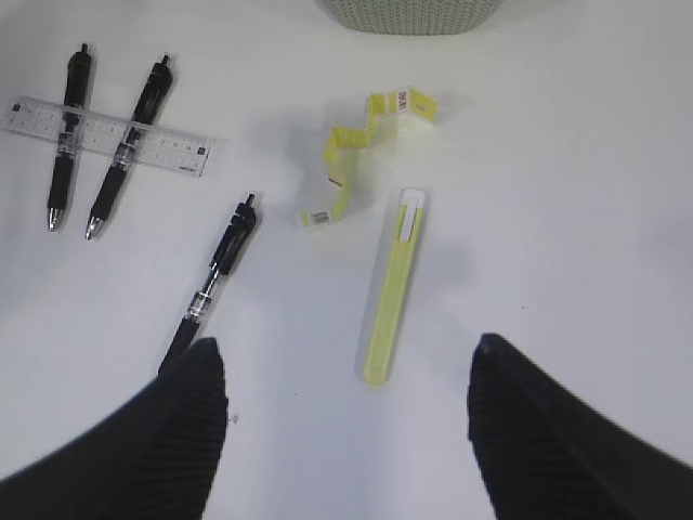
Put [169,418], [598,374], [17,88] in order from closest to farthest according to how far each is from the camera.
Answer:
[169,418], [598,374], [17,88]

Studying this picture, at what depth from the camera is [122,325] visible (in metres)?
0.36

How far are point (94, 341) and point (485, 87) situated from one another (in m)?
0.32

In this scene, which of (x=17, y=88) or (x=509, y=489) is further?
(x=17, y=88)

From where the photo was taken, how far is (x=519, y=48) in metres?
0.38

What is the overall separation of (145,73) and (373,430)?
12.04 inches

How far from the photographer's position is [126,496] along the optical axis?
2.69 inches

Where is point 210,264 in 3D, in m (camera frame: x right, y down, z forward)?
(-0.092, 0.017, 0.355)

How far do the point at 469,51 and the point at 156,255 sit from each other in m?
0.26

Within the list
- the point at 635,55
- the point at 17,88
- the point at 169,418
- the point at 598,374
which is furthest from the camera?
the point at 17,88

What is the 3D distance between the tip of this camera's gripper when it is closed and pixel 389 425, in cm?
22.8

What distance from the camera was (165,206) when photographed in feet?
1.24

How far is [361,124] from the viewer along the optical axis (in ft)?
1.23

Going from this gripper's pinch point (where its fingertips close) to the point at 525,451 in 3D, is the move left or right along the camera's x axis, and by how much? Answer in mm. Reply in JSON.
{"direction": "right", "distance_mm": 30}

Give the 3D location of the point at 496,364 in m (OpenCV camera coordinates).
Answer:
(0.028, 0.023, 0.100)

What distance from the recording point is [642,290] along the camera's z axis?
33.0 centimetres

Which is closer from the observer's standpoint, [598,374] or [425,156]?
[598,374]

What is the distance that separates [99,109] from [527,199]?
0.32 metres

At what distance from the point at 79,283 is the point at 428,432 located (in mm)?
256

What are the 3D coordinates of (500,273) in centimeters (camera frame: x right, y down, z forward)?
(9.8, 2.2, 34.2)

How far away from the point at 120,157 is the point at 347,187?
16.5 cm

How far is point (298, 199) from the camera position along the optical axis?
369 mm

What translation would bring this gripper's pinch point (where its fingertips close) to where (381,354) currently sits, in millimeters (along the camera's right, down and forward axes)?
(22, 47, 212)

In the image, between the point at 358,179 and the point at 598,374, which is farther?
the point at 358,179

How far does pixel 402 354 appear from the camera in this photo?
1.108ft

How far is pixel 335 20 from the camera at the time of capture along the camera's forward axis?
397 mm

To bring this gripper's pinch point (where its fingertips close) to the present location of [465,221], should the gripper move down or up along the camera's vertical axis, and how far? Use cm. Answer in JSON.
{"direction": "up", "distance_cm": 3.7}
